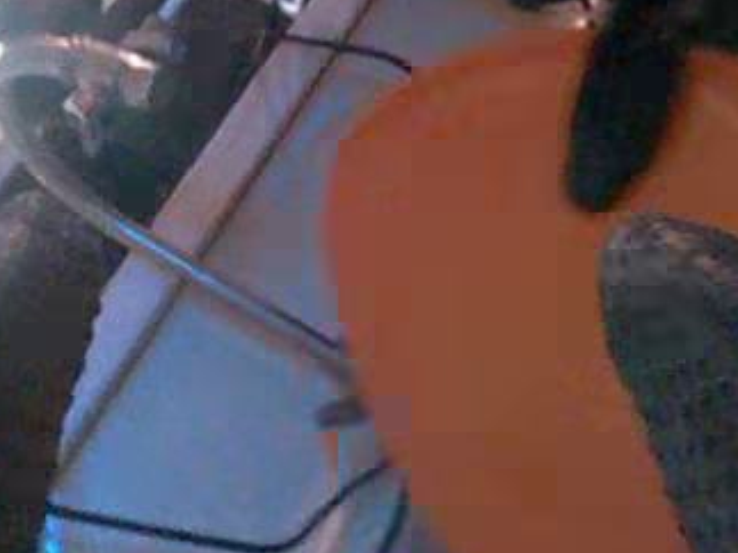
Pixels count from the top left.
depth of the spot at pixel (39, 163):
19 inches.
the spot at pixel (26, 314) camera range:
3 inches.
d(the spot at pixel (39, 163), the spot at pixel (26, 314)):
17 inches.
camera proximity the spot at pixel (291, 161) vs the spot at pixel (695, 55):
The spot at pixel (695, 55).
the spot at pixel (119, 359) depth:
23 inches.
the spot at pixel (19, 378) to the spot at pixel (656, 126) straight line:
10 inches.
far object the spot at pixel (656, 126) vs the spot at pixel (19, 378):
The spot at pixel (656, 126).
